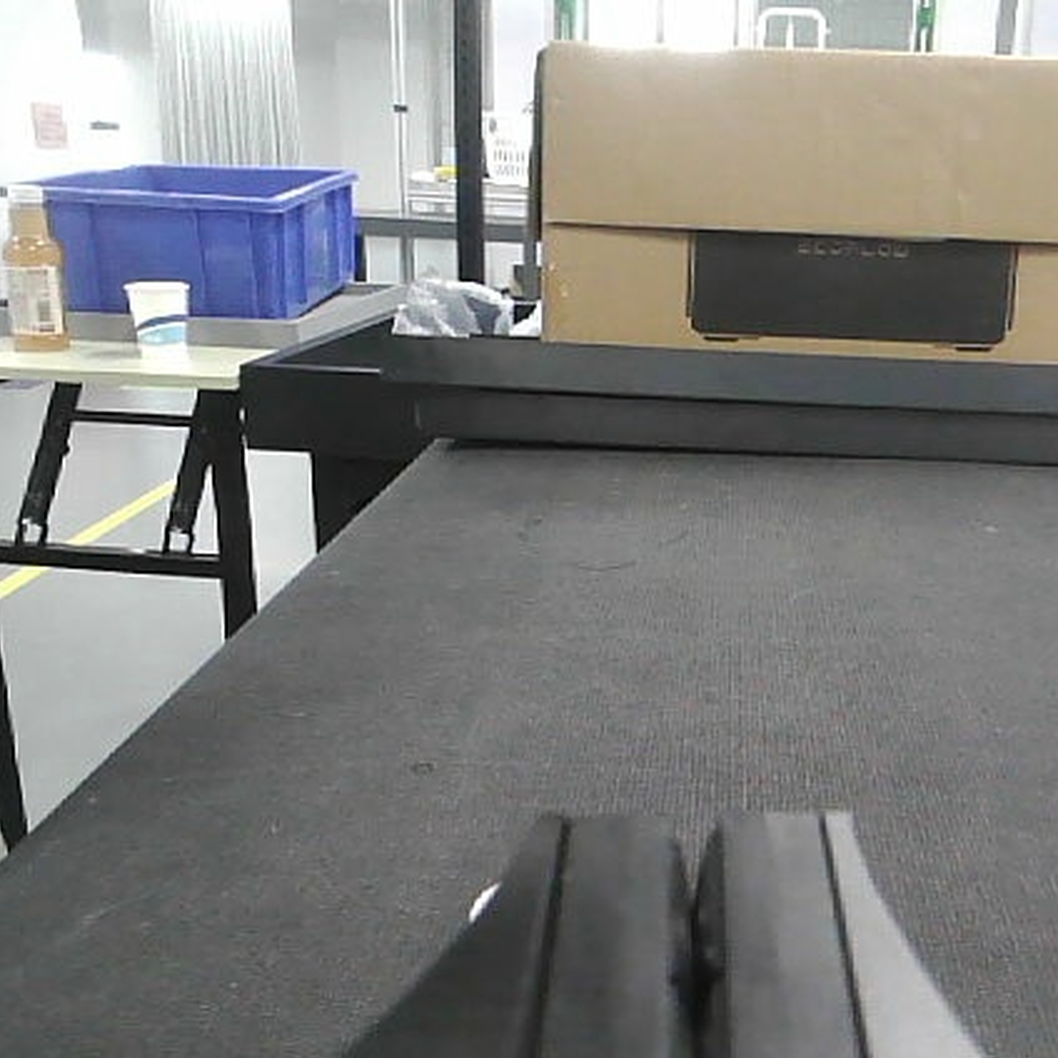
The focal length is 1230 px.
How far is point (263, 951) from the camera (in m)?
0.36
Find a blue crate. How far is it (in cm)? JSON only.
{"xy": [258, 238], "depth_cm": 159.3}
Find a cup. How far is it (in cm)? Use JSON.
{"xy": [158, 305], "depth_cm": 158.1}
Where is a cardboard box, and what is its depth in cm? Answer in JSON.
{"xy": [784, 200], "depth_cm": 94.3}
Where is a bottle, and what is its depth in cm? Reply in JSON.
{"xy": [36, 293], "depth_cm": 159.5}
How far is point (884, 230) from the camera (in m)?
0.95
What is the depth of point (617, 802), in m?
0.46
